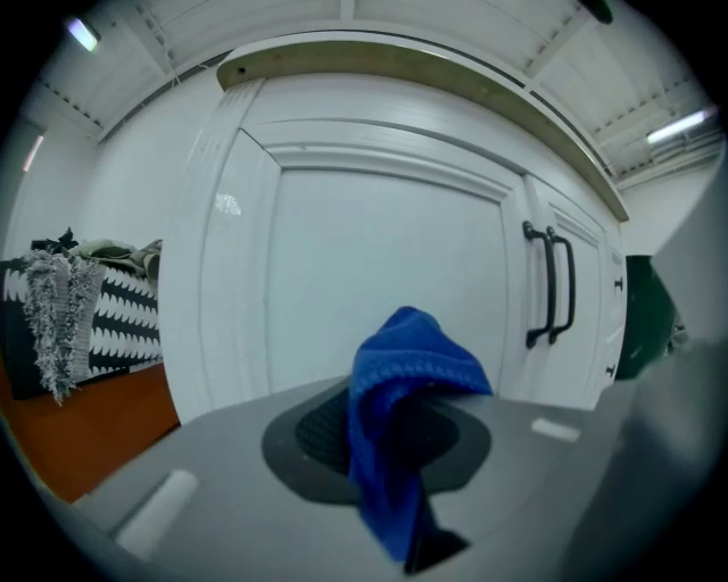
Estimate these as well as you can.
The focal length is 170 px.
Need the closer of pixel (515,292) and pixel (208,305) to the camera. Tell me briefly.
Of pixel (515,292) and pixel (208,305), nearest the camera position is pixel (208,305).
Need the closer of pixel (406,340) and pixel (520,227) to the camera. Tell me briefly.
Of pixel (406,340) and pixel (520,227), nearest the camera position is pixel (406,340).
Need the closer of pixel (514,254) and pixel (375,439) to the camera. Tell me briefly.
Of pixel (514,254) and pixel (375,439), nearest the camera position is pixel (375,439).
How far is the door at (375,274) from where the picture was taken (meters)? Round it. Tell me briefly.
The door at (375,274) has a depth from the camera of 0.11 m.
What's the camera's distance to pixel (216,293) (meters)? Round it. Tell me briefly.
Seen from the camera, pixel (216,293) lies at a depth of 0.10 m.
what's the real distance the door at (375,274) to pixel (514,254)
Give it in meters. Round it. Tell me briefly.
Going straight from the door at (375,274) to pixel (514,254) covers 0.13 m.
